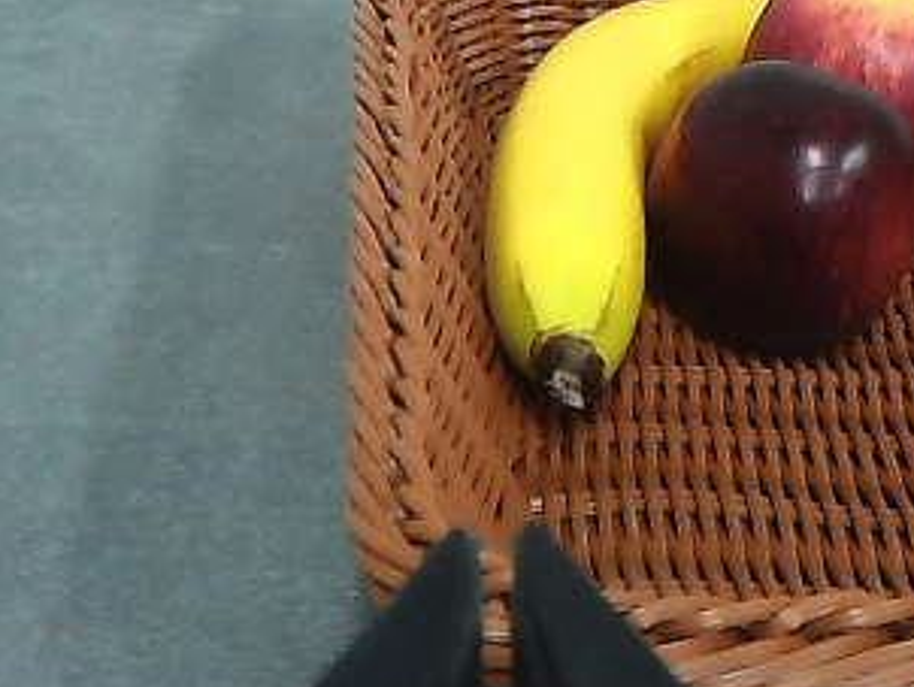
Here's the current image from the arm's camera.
> The banana and the wicker basket: which of them is farther from the lens?
a. the banana
b. the wicker basket
a.
> Would the dark maroon fruit seen at x=785, y=198 go between two walls 4 centimeters apart?
a. Yes
b. No
b.
> Using depth, how far is the dark maroon fruit seen at x=785, y=198 from the wicker basket seen at x=416, y=298?
a. 29 centimeters
b. 10 centimeters
c. 17 centimeters
b.
> Judging from the image, how far is the banana seen at x=585, y=192 from the red-orange fruit seen at x=894, y=46?
a. 9 centimeters
b. 2 centimeters
c. 1 centimeter
d. 4 centimeters
a.
